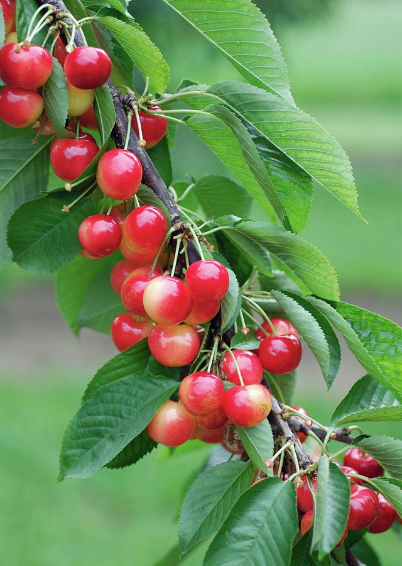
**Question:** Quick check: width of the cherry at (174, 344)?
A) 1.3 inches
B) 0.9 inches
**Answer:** B) 0.9 inches

